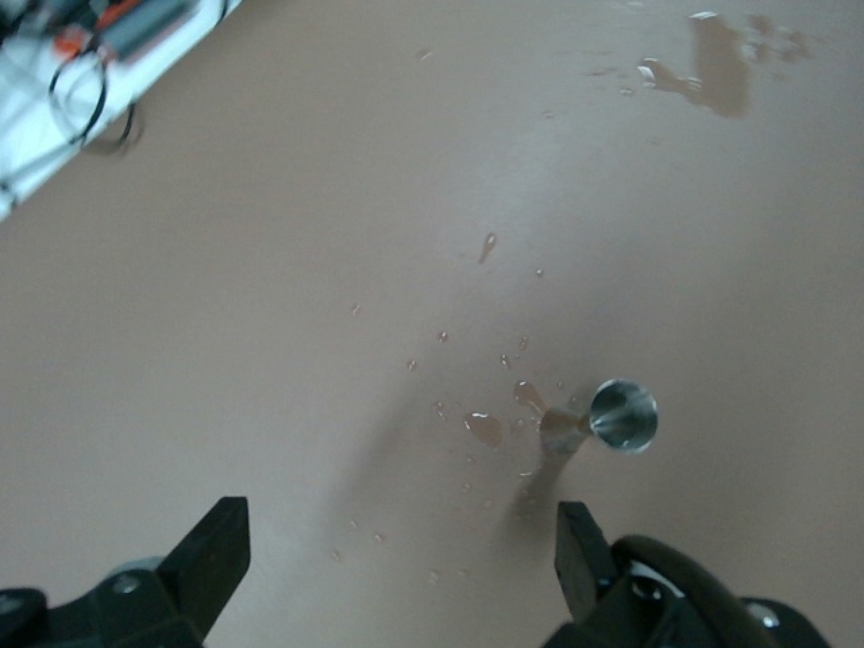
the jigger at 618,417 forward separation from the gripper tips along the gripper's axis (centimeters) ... 19.7
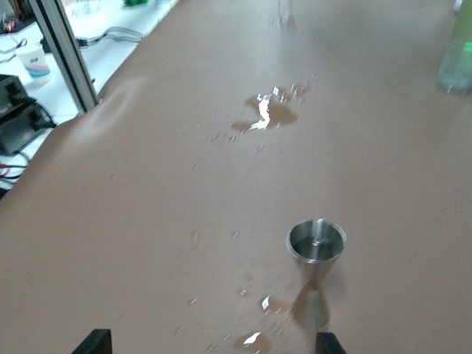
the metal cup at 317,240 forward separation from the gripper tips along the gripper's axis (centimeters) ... 14.9
